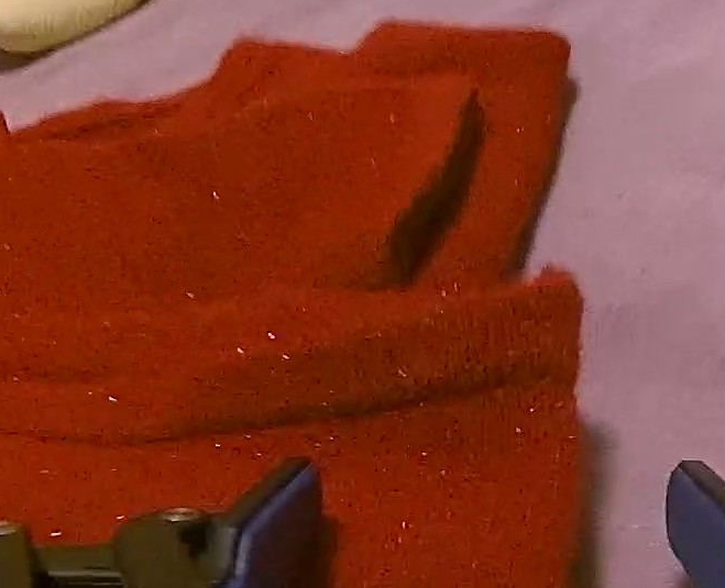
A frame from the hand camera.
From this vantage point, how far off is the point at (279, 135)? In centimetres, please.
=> about 28.8 cm
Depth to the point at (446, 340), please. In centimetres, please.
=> about 17.5 cm
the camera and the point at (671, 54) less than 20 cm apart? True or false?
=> false
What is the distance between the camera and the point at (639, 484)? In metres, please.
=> about 0.184 m
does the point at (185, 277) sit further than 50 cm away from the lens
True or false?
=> false
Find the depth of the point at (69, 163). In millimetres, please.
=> about 343 mm
